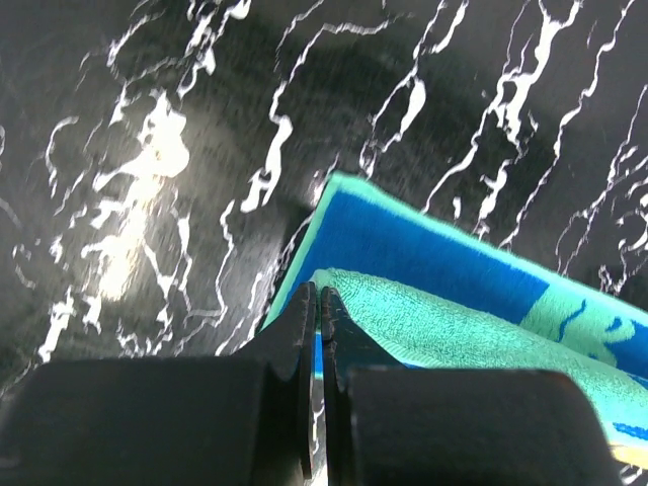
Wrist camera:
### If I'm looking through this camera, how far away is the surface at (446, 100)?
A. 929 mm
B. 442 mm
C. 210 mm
C

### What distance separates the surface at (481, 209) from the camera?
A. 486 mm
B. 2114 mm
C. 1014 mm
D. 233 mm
D

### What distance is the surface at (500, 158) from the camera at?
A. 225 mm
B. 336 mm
A

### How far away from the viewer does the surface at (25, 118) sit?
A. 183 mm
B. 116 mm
A

